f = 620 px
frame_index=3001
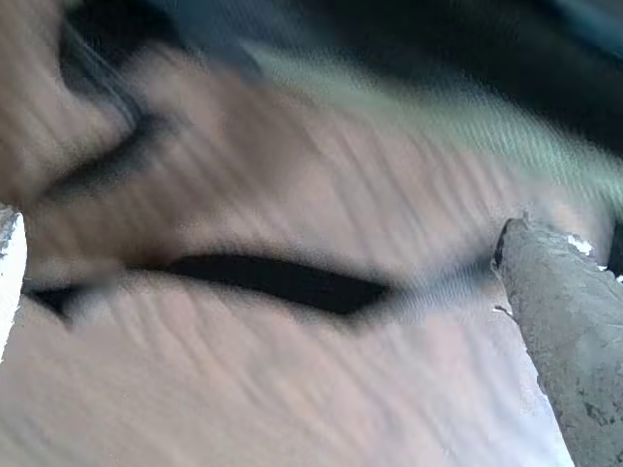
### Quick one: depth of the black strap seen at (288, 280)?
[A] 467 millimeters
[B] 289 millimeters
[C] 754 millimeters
B

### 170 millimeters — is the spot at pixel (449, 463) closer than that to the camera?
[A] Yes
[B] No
B

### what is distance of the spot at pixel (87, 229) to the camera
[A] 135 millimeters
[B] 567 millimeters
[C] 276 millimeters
C

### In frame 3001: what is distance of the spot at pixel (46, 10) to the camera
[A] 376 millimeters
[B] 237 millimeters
B

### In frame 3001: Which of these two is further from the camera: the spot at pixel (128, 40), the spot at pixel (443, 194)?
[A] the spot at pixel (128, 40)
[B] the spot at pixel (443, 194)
B

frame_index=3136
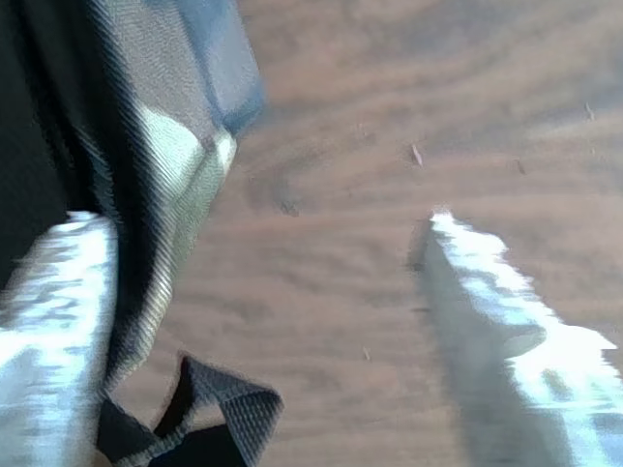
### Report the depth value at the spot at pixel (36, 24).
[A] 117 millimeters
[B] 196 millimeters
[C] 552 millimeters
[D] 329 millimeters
A

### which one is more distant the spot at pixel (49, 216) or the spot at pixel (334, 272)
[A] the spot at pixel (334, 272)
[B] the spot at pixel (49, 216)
A

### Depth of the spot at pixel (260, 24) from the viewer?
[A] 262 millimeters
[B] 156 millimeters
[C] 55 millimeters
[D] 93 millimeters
A

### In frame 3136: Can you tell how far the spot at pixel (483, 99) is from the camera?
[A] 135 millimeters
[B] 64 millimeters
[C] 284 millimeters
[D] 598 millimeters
C

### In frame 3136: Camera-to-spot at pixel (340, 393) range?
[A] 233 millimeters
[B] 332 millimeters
B

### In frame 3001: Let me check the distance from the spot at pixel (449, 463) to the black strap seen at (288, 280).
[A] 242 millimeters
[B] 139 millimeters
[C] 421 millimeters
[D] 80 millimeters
B

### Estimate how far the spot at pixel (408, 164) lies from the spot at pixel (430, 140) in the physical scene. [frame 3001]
13 millimeters

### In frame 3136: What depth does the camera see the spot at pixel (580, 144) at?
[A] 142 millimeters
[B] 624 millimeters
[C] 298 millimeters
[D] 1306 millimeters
C

